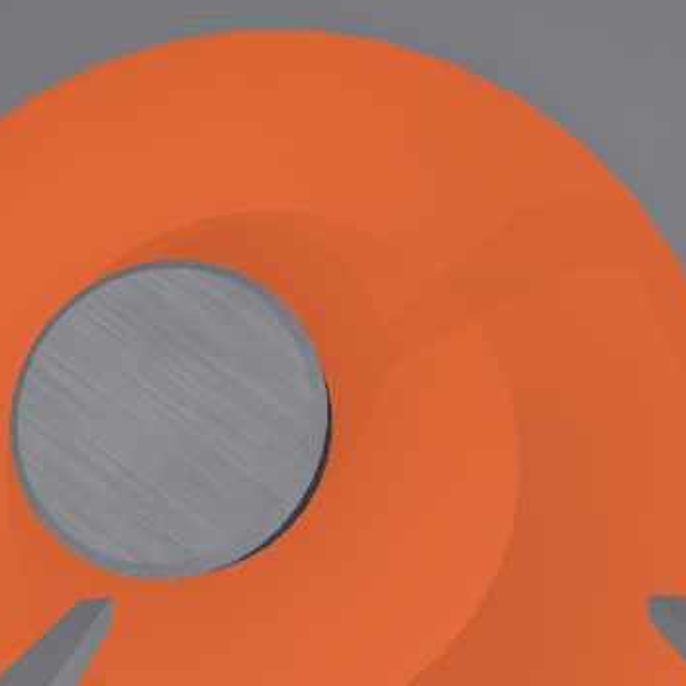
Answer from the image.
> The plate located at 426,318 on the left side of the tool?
No.
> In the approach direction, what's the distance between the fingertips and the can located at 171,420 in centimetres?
5.9
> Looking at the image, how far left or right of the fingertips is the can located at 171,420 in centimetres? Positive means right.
-5.0
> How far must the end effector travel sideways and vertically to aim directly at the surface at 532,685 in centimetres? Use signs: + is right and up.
4.5, -4.8
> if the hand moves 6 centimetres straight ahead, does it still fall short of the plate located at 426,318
Yes.
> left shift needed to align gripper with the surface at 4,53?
Yes.
